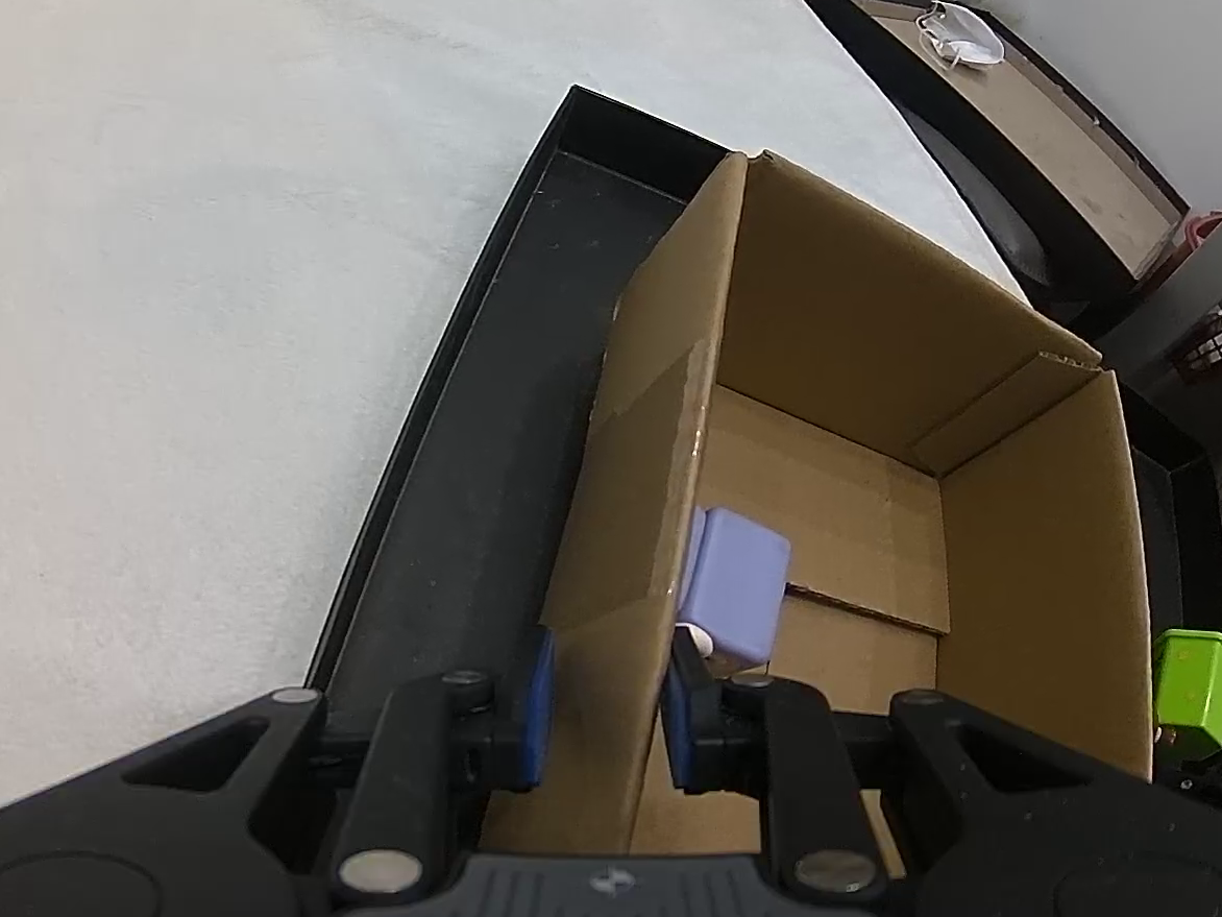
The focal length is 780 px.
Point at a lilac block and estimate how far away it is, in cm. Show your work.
Position in the image: (735, 561)
Edge pixels: (721, 656), (745, 517)
Size in the image = sqrt((745 - 721)**2 + (656 - 517)**2) = 141 px
True size ~ 3.7 cm
Depth = focal length * true size / size in the image = 780 * 3.7 / 141 = 20.5 cm
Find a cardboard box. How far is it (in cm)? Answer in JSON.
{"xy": [811, 372], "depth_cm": 25.9}
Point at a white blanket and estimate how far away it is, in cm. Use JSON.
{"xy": [150, 170], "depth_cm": 24.3}
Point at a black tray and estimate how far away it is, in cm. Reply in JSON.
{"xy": [458, 543], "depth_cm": 22.4}
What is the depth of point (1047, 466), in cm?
23.9
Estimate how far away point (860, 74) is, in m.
0.463
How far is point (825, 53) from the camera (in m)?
0.458
